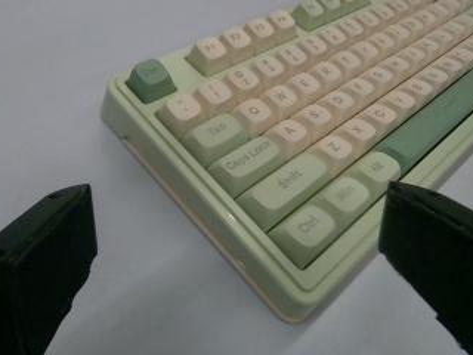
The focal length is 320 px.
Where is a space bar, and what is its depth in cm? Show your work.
Position in the image: (407, 144)
Opposite edges: (431, 102), (453, 127)
Apparent span = √((453 - 431)² + (127 - 102)²) = 33 px
Real span ≈ 1.7 cm
Depth = focal length · real span / apparent span = 320 · 1.7 / 33 = 16.5 cm
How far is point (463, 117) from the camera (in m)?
0.171
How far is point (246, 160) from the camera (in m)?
0.137
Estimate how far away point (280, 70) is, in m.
0.172
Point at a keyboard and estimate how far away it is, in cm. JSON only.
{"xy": [337, 98], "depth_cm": 16.6}
